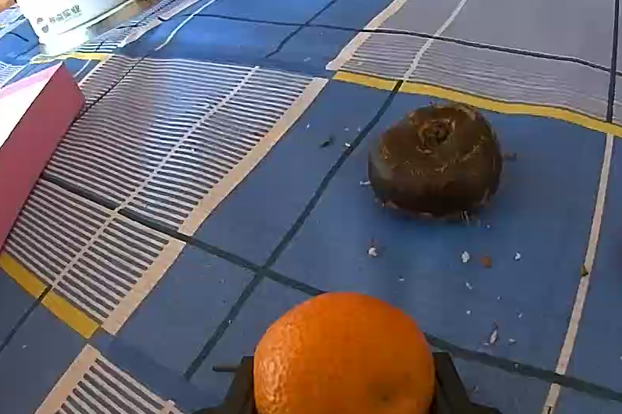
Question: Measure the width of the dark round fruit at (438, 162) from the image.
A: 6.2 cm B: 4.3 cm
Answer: B

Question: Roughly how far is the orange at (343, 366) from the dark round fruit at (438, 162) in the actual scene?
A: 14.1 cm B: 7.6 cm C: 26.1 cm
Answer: B

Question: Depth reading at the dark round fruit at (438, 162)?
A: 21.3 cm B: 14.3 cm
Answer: B

